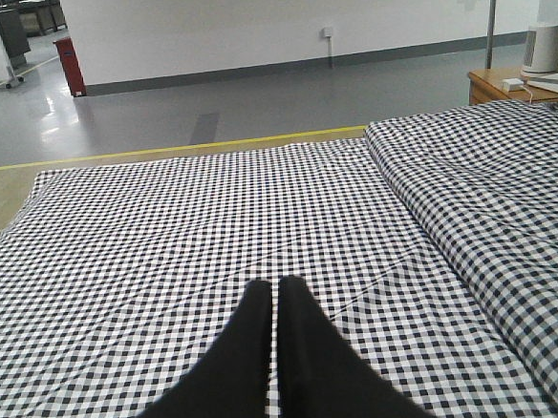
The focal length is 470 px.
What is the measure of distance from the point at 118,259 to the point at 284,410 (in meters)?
0.930

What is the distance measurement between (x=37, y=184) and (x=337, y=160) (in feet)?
2.855

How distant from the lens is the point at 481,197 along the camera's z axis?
0.900 meters

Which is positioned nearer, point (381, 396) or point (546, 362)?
point (381, 396)

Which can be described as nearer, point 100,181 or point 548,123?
point 548,123

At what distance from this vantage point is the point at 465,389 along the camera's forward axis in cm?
61.5

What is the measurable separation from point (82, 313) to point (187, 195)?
0.456 metres

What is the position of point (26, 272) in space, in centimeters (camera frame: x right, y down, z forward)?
(-50.6, 12.7, 95.6)

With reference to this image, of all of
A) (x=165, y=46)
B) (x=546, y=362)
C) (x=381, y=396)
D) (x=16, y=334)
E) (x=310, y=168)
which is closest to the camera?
(x=381, y=396)

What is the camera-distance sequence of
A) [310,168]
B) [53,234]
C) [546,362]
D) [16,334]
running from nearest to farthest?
[546,362] → [16,334] → [53,234] → [310,168]

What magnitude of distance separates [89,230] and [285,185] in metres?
0.477

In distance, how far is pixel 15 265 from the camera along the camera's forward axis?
3.223 ft

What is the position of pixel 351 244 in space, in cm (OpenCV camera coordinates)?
(14.1, 7.0, 93.1)

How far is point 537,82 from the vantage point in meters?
1.681

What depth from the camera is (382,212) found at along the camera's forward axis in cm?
102.6

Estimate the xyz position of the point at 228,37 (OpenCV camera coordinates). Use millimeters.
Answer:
(-458, -1571, 4286)

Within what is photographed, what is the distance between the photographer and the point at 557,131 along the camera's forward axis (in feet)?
3.605

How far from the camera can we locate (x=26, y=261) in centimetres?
99.4

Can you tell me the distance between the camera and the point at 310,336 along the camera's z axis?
8.8 centimetres

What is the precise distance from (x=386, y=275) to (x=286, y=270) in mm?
181

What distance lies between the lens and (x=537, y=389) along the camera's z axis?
59.8cm

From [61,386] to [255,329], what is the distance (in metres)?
0.701

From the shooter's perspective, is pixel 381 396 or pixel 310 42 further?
pixel 310 42
